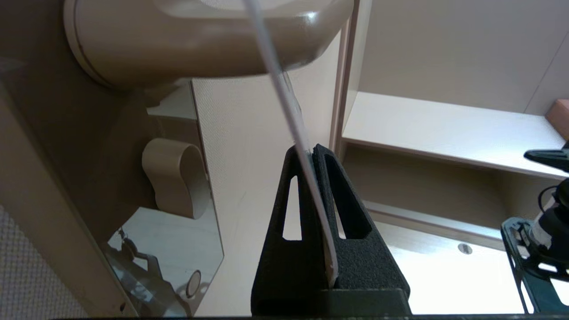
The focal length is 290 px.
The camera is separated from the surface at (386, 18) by 1.28 m.
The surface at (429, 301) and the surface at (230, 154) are 1.09 m apart.
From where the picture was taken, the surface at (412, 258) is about 1.19 m away.
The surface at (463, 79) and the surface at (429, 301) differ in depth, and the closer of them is the surface at (429, 301).
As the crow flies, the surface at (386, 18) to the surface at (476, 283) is 1.16 m.
